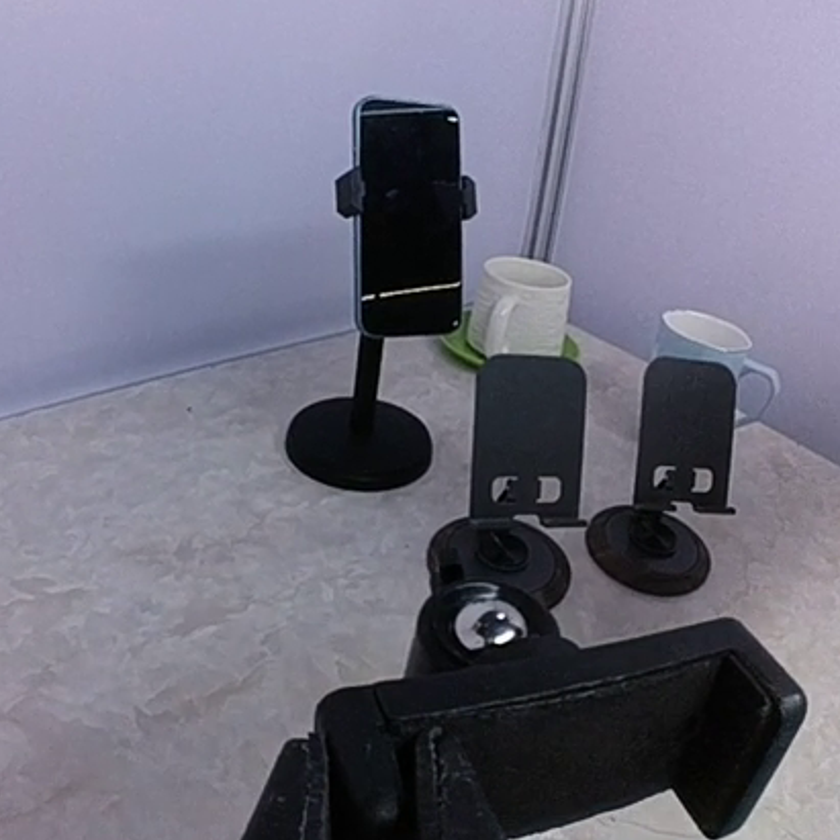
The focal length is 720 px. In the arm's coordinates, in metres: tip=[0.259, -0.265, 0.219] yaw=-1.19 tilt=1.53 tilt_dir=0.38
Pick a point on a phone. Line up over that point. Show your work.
Phone: at (407, 142)
Where the gripper would land: (370, 767)
Gap right in the image ≈ 0.024 m
Gap up in the image ≈ 0.379 m
Image right, in the arm's axes = (cos(yaw), sin(yaw)) = (cos(-1.19), sin(-1.19)) = (0.372, -0.928)
Image up, in the arm's axes = (-sin(yaw), cos(yaw)) = (0.928, 0.372)
Move = gap right * image right + gap up * image up = 0.024 * (0.372, -0.928) + 0.379 * (0.928, 0.372) = (0.361, 0.119) m
New position = tip + move = (0.259, -0.265) + (0.361, 0.119) = (0.620, -0.146) m
Distance to move = sqrt(0.361^2 + 0.119^2) = 0.380 m
Lined up to begin with (within 0.02 m)? 0.380 >= 0.02, so no
